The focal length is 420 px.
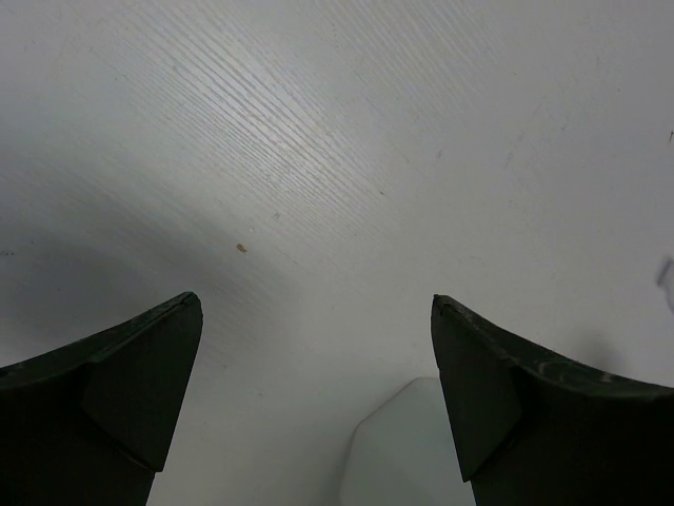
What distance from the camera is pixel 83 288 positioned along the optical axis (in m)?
0.228

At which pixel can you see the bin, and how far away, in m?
(405,448), 0.274 m

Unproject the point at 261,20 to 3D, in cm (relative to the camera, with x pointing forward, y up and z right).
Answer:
(22.8, 13.1, -3.7)

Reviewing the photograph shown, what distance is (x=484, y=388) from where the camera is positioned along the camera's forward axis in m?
0.098

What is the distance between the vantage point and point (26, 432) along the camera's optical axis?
65mm

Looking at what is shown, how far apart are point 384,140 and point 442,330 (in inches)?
6.77

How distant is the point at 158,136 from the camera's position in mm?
223

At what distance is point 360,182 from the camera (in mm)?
274

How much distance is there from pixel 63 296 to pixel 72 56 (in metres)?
0.124

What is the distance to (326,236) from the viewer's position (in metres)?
0.274

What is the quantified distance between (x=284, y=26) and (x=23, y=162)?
0.509ft

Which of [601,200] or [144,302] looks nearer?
[144,302]

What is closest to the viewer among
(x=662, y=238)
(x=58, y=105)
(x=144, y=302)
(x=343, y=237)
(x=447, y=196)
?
(x=58, y=105)

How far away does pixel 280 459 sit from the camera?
30.3cm

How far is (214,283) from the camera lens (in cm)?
25.4

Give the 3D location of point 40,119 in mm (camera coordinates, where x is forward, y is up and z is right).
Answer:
(202, 68, -143)

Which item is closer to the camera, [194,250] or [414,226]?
[194,250]

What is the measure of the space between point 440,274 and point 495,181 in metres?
0.082
